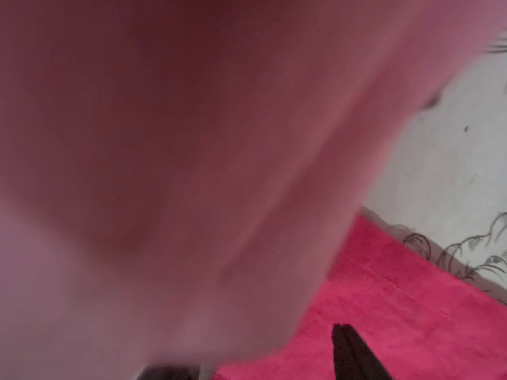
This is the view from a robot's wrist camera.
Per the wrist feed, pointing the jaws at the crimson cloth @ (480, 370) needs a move down.
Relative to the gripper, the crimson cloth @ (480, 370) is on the right.
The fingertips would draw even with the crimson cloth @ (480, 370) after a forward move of 1.9 centimetres.
